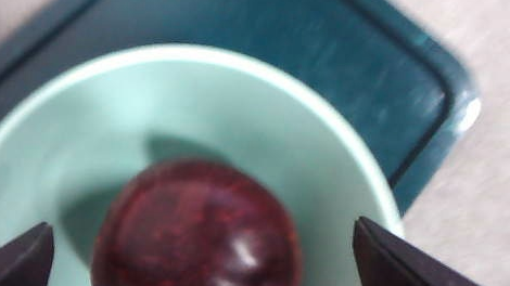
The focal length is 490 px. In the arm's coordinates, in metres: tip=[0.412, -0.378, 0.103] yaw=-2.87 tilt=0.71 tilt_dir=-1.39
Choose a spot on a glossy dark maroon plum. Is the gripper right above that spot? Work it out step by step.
Glossy dark maroon plum: pixel (195, 263)
Where the gripper would land: (206, 238)
Offset right in the picture ≈ -0.004 m
Offset up in the picture ≈ -0.006 m
Picture right, in the arm's axes = (cos(yaw), sin(yaw)) = (cos(-2.87), sin(-2.87)) = (-0.963, -0.268)
Picture up, in the arm's axes = (-sin(yaw), cos(yaw)) = (0.268, -0.963)
Move = offset right × picture right + offset up × picture up = -0.004 × (-0.963, -0.268) + (-0.006) × (0.268, -0.963) = (0.002, 0.007) m
New position = tip + move = (0.412, -0.378) + (0.002, 0.007) = (0.414, -0.371) m
Length of the move = √(0.002² + 0.007²) = 0.007 m
Lined up (within 0.02 m)? 0.007 < 0.02, so yes
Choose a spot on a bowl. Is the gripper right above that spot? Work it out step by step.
Bowl: pixel (128, 109)
Where the gripper would land: (206, 238)
Offset right in the picture ≈ -0.025 m
Offset up in the picture ≈ 0.047 m
Picture right, in the arm's axes = (cos(yaw), sin(yaw)) = (cos(-2.87), sin(-2.87)) = (-0.963, -0.268)
Picture up, in the arm's axes = (-sin(yaw), cos(yaw)) = (0.268, -0.963)
Move = offset right × picture right + offset up × picture up = -0.025 × (-0.963, -0.268) + 0.047 × (0.268, -0.963) = (0.037, -0.039) m
New position = tip + move = (0.412, -0.378) + (0.037, -0.039) = (0.449, -0.417) m
Length of the move = √(0.037² + (-0.039)²) = 0.054 m
Lined up (within 0.02 m)? 0.054 ≥ 0.02, so no
